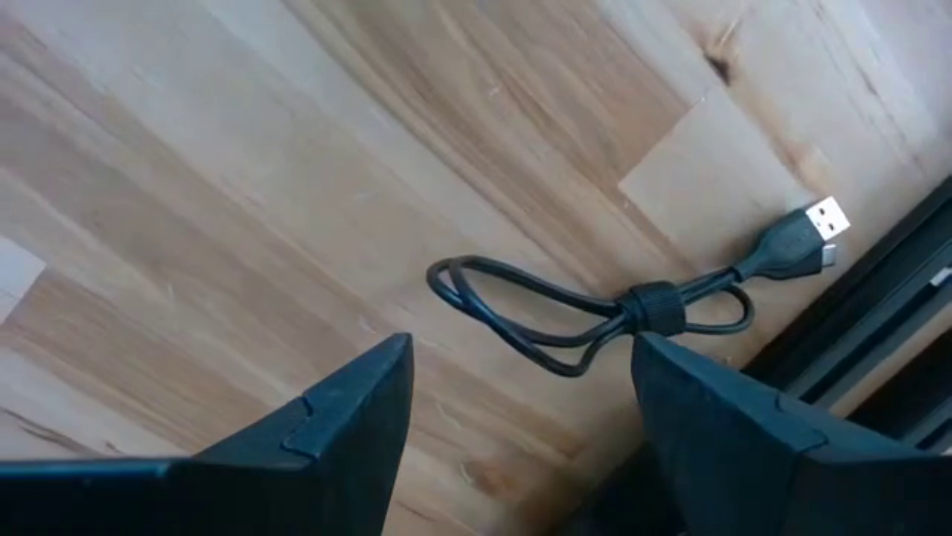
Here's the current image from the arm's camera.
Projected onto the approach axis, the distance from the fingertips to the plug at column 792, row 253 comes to 0.059 meters.
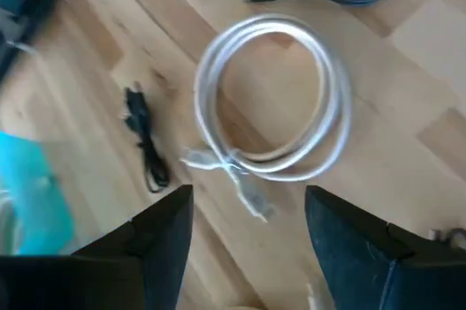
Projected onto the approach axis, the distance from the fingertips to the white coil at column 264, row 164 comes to 0.130 meters.
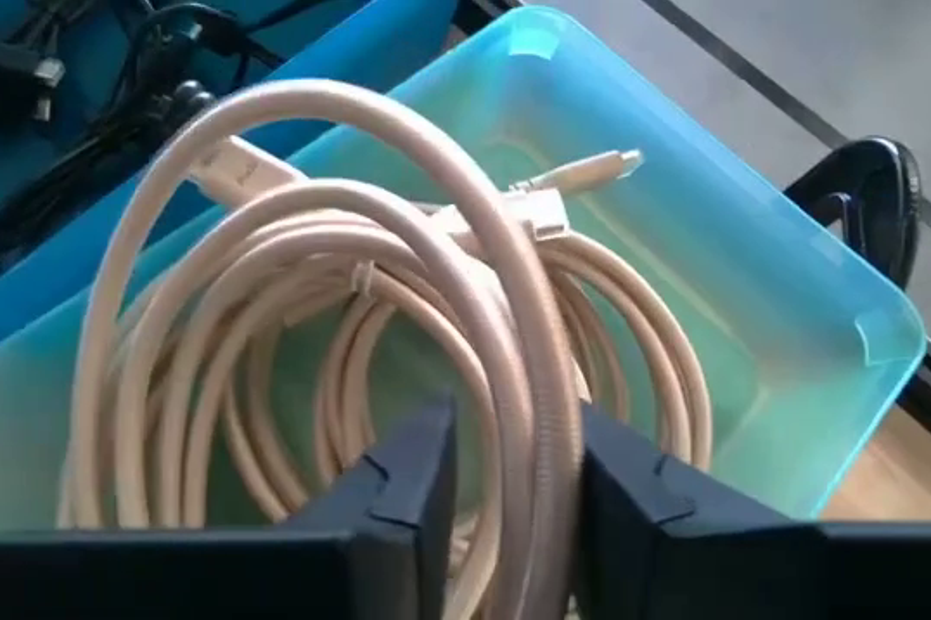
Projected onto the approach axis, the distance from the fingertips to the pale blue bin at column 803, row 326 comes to 0.105 meters.
